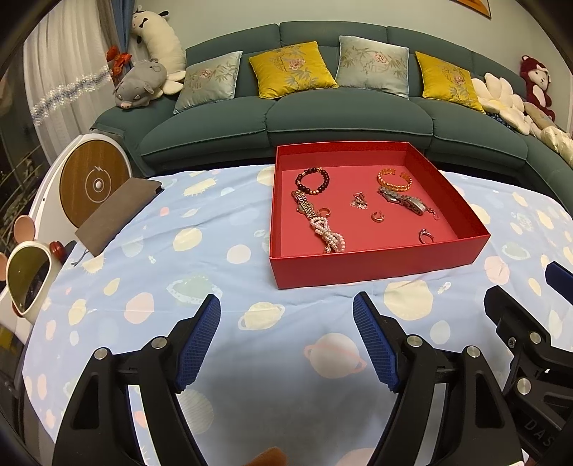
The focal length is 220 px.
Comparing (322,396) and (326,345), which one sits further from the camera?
(326,345)

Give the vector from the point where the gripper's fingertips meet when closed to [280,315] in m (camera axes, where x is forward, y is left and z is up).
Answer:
(0.067, 0.006, -0.035)

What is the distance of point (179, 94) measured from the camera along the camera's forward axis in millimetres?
1041

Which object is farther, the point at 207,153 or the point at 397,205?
the point at 207,153

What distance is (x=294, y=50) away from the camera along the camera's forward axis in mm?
905

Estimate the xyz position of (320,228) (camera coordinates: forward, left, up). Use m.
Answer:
(0.250, -0.037, 0.014)

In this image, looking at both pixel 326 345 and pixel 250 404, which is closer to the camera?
pixel 250 404

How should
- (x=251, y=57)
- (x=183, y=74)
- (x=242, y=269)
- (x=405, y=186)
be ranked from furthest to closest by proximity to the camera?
(x=183, y=74) > (x=251, y=57) > (x=405, y=186) > (x=242, y=269)

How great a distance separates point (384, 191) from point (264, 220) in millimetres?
178

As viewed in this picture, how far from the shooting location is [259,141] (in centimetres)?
84.7

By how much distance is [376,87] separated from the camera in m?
0.897

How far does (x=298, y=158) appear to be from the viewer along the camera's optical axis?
0.355 metres

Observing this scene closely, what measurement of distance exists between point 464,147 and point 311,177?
33.25 inches

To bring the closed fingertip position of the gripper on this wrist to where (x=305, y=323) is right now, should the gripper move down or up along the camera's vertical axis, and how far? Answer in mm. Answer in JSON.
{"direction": "down", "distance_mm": 39}

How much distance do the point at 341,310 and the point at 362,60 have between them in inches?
49.96

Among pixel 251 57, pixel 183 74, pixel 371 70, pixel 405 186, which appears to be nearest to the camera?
pixel 405 186

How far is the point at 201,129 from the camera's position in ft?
2.743

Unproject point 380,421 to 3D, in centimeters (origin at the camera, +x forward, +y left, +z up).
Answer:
(11.8, -7.2, -14.0)

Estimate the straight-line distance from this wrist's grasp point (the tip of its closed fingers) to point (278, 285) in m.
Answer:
0.080

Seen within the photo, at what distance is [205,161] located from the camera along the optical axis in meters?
0.956

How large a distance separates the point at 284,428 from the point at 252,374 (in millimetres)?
55

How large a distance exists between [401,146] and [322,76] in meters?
0.913

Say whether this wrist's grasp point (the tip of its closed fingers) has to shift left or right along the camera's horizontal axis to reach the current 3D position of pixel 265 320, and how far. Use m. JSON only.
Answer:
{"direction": "left", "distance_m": 0.021}

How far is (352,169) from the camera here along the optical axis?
0.358 metres

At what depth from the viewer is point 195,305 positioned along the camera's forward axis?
0.212 metres

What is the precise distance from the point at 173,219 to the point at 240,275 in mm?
171

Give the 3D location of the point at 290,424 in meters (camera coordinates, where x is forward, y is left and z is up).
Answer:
(0.128, -0.002, -0.141)
